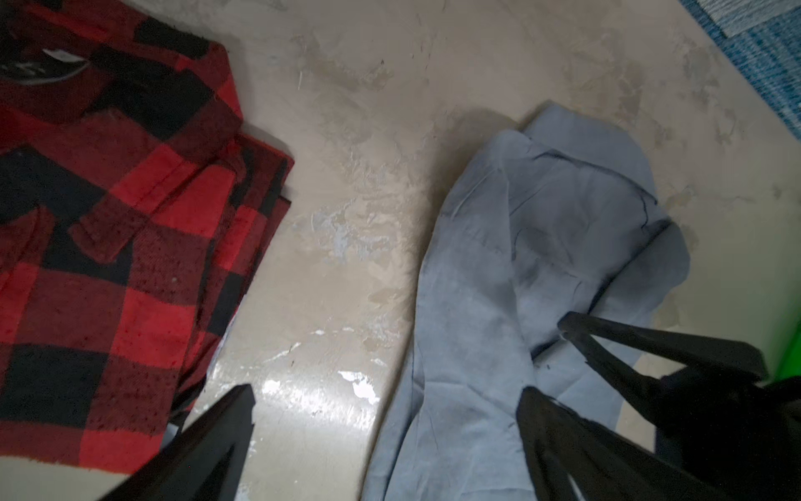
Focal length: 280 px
<question>Which half of a non-mirrored copy of this photo contains the part of the red-and-black plaid shirt @ [143, 206], left or right?</question>
<answer>Left.</answer>
<question>Suppose the image is cut in two down the middle and only the right piece is saved. Is the part of the red-and-black plaid shirt @ [143, 206] in the saved piece?</question>
<answer>No.</answer>
